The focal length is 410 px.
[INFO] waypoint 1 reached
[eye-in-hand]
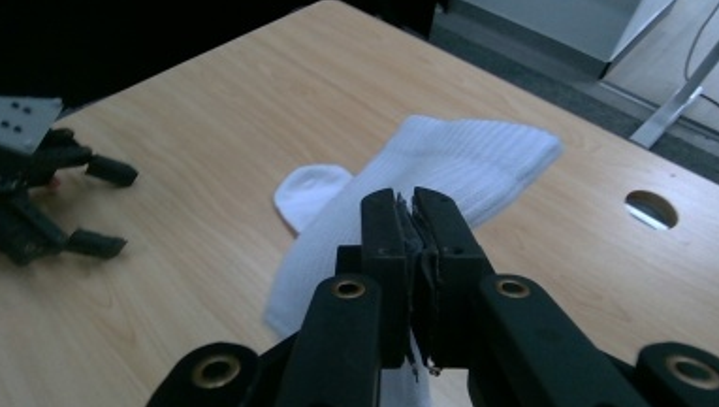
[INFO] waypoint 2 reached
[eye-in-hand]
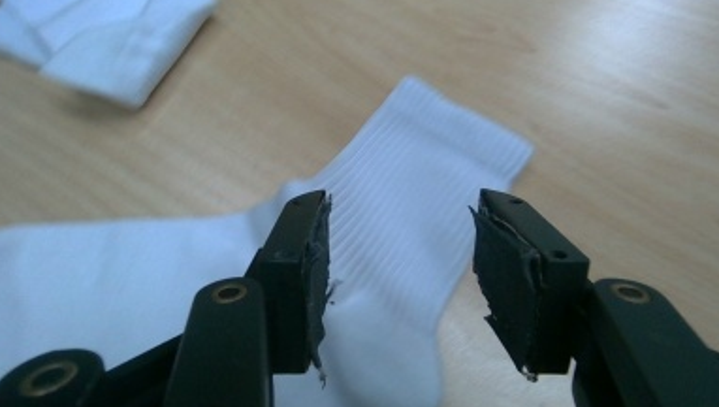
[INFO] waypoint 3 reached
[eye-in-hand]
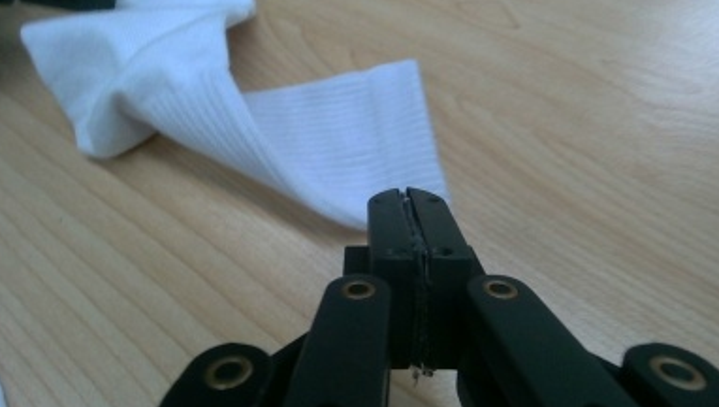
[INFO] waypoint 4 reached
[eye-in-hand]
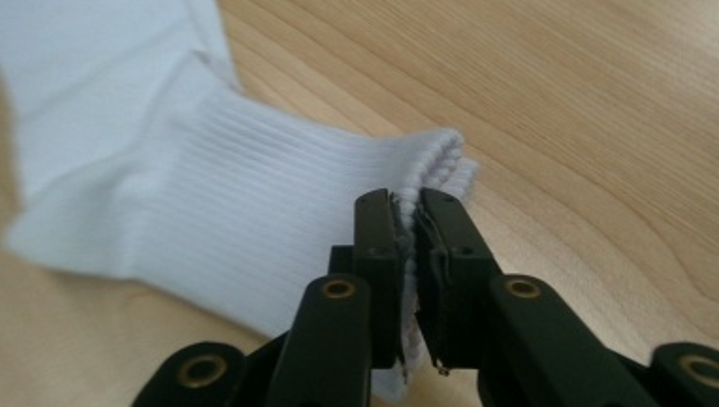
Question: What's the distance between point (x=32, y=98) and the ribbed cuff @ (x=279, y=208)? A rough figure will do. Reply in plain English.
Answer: That's roughly 5 inches.

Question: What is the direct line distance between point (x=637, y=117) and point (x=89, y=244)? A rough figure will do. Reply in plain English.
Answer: The distance is about 8 inches.

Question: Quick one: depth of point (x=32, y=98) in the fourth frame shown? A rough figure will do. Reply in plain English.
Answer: Maybe 7 inches.

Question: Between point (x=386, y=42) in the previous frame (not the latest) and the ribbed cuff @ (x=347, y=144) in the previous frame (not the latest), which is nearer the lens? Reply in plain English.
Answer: Should be the ribbed cuff @ (x=347, y=144) in the previous frame (not the latest).

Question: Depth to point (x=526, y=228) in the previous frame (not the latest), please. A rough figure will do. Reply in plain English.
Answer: That's 5 inches.

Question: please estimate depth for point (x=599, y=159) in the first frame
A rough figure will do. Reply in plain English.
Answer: Maybe 17 inches.

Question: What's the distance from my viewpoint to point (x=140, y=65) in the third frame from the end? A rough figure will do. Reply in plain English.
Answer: Approximately 8 inches.

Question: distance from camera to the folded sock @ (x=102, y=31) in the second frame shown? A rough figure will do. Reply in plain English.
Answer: 7 inches from the camera.

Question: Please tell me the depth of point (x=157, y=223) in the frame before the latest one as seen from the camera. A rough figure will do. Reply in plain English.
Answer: Close to 6 inches.

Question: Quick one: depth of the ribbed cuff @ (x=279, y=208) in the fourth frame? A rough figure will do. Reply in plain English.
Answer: Roughly 6 inches.

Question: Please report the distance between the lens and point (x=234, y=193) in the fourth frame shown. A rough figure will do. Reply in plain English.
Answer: 6 inches.

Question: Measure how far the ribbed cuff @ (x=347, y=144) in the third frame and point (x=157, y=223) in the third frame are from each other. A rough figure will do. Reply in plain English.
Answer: Approximately 3 inches.

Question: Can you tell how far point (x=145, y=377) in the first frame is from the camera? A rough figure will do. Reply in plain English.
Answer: Its depth is about 12 inches.

